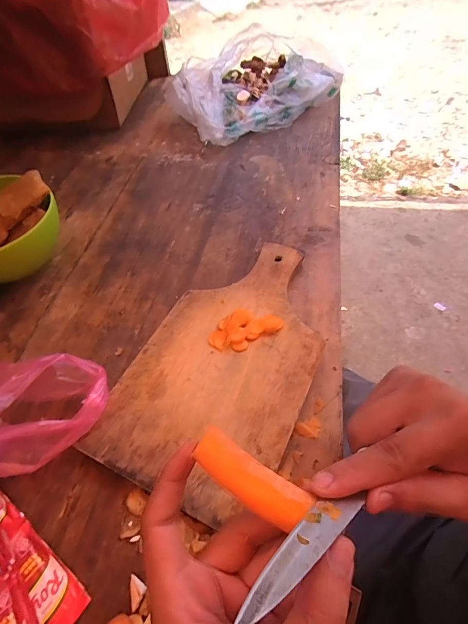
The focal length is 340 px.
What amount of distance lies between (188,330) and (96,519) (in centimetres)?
17.8

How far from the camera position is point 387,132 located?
2065mm

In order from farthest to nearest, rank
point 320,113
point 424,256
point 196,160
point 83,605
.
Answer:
point 424,256
point 320,113
point 196,160
point 83,605

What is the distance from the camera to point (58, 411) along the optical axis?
0.327 meters

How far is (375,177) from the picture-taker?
183.3 centimetres

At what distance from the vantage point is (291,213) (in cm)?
47.8

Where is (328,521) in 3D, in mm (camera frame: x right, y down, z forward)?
(46, 102, 166)

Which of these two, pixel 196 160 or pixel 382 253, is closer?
pixel 196 160

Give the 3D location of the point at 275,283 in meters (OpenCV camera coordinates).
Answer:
(0.047, -0.032, 0.386)

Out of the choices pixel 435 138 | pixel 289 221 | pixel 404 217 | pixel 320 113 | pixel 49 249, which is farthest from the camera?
pixel 435 138

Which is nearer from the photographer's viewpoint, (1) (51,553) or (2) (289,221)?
(1) (51,553)

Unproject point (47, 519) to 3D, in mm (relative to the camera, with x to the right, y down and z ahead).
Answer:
(-146, 163, 267)

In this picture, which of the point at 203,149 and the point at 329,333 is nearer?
the point at 329,333

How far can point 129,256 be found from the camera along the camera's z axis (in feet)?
1.442

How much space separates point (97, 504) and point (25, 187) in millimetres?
347

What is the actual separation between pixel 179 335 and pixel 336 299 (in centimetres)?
17.9

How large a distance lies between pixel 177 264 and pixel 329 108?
1.489 feet

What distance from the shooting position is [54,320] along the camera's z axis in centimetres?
38.3

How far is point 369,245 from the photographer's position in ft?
5.054

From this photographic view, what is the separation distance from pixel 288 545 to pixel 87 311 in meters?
0.322

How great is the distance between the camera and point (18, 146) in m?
0.570

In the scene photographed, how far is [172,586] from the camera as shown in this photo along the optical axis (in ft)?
0.540

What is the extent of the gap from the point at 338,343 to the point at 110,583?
0.905ft
